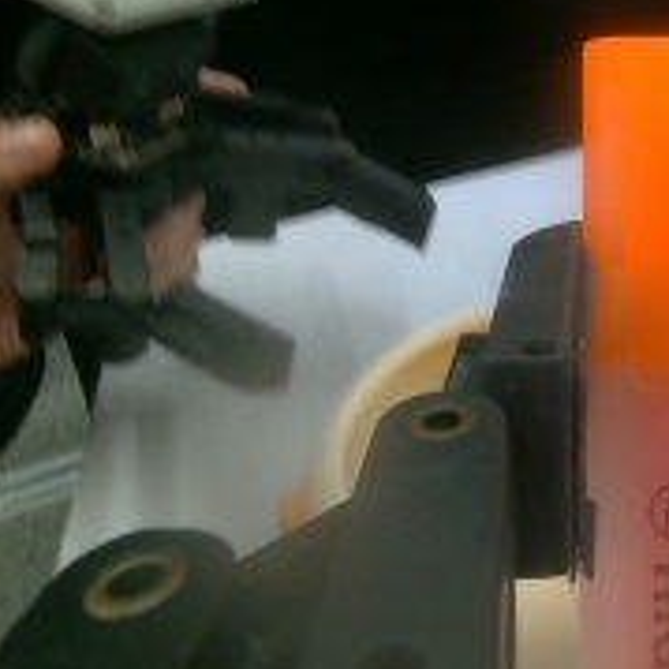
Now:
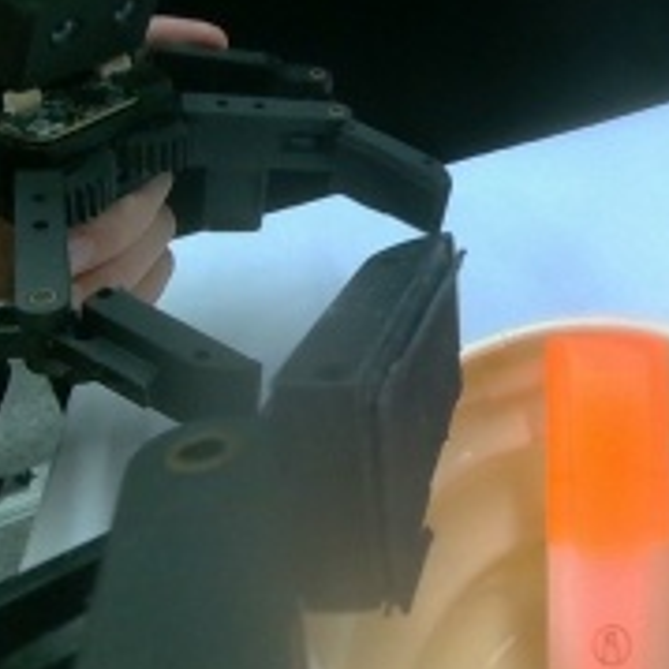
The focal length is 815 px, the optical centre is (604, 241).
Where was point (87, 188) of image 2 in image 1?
[151, 204]
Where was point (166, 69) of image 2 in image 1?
[209, 110]
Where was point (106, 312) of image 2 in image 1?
[177, 297]
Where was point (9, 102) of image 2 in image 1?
[94, 136]
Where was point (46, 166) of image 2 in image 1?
[123, 186]
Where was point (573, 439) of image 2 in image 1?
hidden
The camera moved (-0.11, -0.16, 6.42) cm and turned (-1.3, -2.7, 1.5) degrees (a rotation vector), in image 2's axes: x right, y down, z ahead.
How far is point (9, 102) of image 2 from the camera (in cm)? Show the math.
Match in image 1: (94, 136)
Lens distortion: too large to triangulate
Depth by eye ≈ 19.9 cm
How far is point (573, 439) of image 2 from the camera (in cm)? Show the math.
Match in image 1: hidden, so can't triangulate
Depth by eye ≈ 15.0 cm
